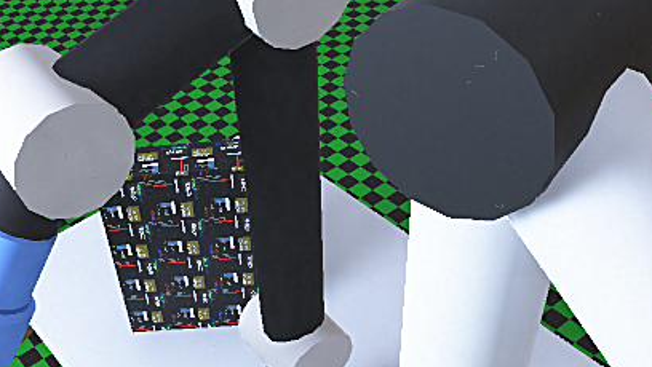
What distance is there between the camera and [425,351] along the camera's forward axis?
0.365m

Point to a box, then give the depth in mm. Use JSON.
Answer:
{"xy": [182, 236], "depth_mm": 966}

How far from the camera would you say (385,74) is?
0.273 m

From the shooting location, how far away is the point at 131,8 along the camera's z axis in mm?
510

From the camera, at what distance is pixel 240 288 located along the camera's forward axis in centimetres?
104.1

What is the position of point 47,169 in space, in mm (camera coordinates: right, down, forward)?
(-176, -10, 470)

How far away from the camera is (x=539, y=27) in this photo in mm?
246

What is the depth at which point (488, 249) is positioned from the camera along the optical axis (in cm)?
31.0

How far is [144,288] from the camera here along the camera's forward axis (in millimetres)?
1020

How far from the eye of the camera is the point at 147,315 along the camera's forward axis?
105.7 centimetres
